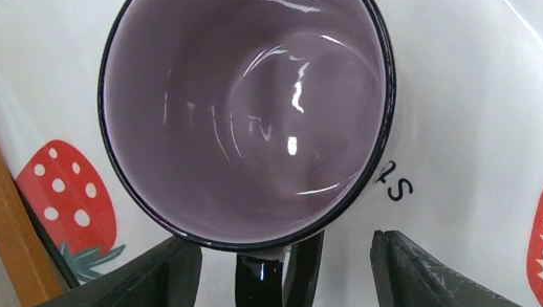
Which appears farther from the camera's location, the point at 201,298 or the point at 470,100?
the point at 201,298

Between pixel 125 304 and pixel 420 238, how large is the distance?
0.138 m

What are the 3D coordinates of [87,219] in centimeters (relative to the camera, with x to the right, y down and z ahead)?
(-9.6, 3.5, 24.5)

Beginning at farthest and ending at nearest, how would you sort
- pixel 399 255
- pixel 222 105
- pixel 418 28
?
pixel 418 28
pixel 222 105
pixel 399 255

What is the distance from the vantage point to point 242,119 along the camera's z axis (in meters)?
0.180

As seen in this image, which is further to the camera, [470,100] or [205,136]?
[470,100]

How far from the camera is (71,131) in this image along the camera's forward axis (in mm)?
249

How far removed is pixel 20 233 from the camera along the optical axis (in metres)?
0.231

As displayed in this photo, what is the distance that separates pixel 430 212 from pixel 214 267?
107mm

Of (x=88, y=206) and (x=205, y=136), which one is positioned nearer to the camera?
(x=205, y=136)

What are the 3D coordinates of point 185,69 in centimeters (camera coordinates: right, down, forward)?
(-2.7, -2.7, 14.7)

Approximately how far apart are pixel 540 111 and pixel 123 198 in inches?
7.93

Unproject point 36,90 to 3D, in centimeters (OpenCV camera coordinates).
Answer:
(-12.6, -3.4, 25.4)

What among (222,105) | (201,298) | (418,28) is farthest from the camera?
(201,298)

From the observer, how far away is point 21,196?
0.806ft

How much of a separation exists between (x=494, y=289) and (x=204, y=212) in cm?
13.1

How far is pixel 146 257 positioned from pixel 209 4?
0.076m

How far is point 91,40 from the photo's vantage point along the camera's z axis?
0.801 feet

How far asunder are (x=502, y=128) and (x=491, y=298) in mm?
115

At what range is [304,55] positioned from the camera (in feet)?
0.611

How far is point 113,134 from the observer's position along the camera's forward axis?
0.127 meters

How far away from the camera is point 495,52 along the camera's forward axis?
0.181m

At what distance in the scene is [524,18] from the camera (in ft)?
0.580
